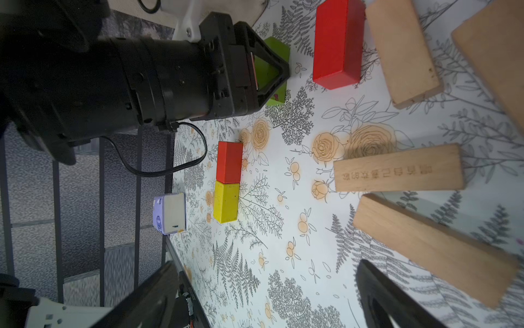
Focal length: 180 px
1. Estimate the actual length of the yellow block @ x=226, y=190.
It's about 59mm long.
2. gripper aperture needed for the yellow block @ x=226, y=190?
Probably around 39mm.
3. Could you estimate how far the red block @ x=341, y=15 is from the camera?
It's roughly 138mm from the lens.
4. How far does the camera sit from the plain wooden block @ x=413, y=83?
Looks like 115mm.
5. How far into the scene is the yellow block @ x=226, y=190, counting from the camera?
Its depth is about 287mm.
